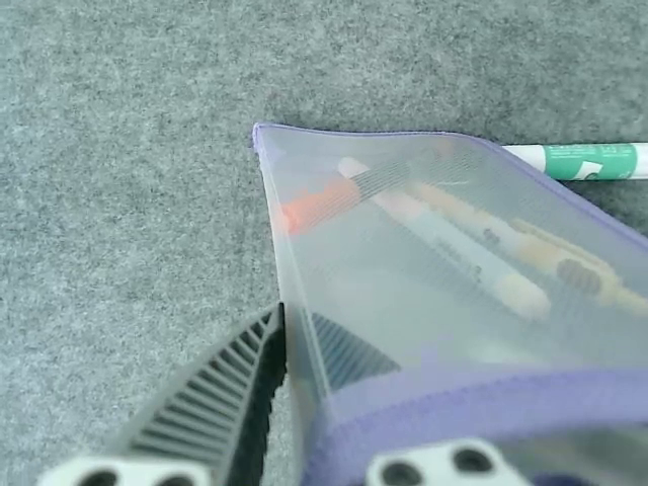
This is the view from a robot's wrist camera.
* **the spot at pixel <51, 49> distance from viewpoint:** 284 mm
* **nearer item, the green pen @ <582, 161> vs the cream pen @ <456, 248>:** The cream pen
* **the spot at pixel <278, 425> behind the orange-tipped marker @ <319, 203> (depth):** 48 mm
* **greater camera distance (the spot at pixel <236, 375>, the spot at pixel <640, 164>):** The spot at pixel <640, 164>
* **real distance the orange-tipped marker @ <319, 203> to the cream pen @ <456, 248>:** 64 mm
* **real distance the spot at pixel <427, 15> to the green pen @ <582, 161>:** 122 mm
